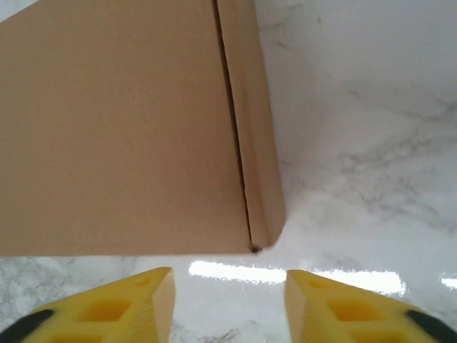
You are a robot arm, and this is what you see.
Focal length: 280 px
How far ahead, along the approach direction, is the cardboard @ (x=138, y=151) from the gripper fingers?
Answer:
2.8 inches
how far up or down should you move the gripper, in its own frame, to line up on the cardboard @ (x=138, y=151)?
Answer:
up 0.8 inches
Before grasping the cardboard @ (x=138, y=151), does the gripper need to go left? Write 1 for yes and 0 for no.
Answer:
1
